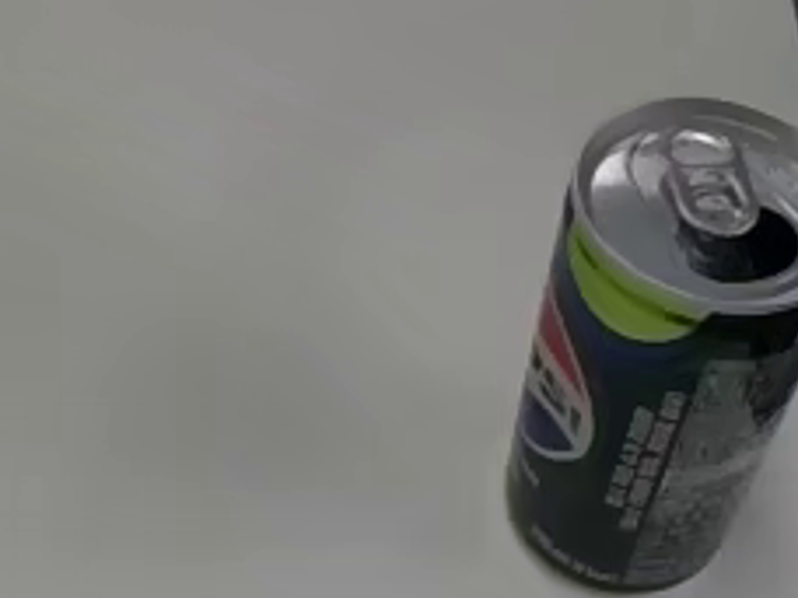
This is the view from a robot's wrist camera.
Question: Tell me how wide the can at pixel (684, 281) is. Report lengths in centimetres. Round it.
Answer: Approximately 5 centimetres.

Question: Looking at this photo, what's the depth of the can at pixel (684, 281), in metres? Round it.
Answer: 0.23 metres or so.

